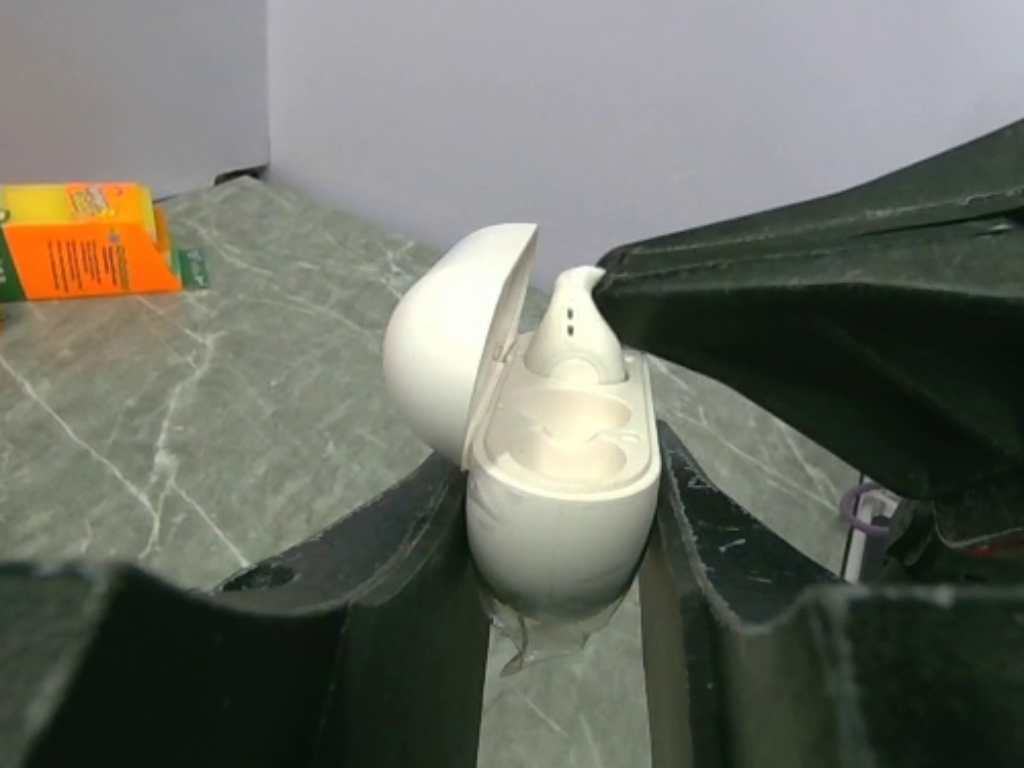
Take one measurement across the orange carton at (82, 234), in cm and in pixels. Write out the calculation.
Physical size ≈ 9.3 cm
Edges: (79, 183), (86, 296)
Size in pixels = √((86 − 79)² + (296 − 183)²) = 113 px
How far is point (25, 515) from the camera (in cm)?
46.3
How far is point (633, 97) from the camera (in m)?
0.717
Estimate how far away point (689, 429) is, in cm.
65.9
